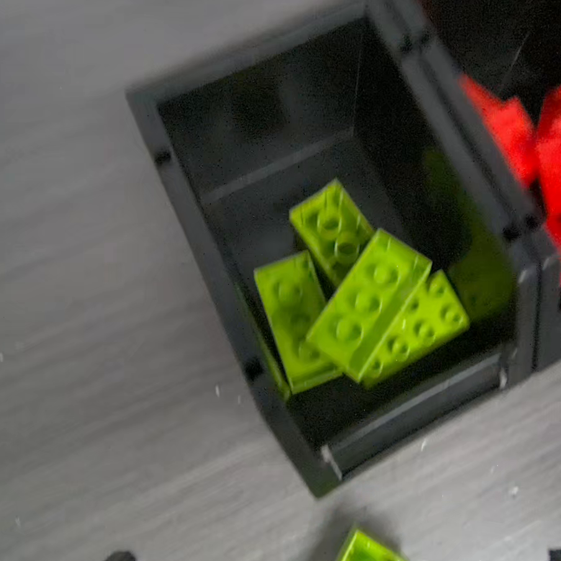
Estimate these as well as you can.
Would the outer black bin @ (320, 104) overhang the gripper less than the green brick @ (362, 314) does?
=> no
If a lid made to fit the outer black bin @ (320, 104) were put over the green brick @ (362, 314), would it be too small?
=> no
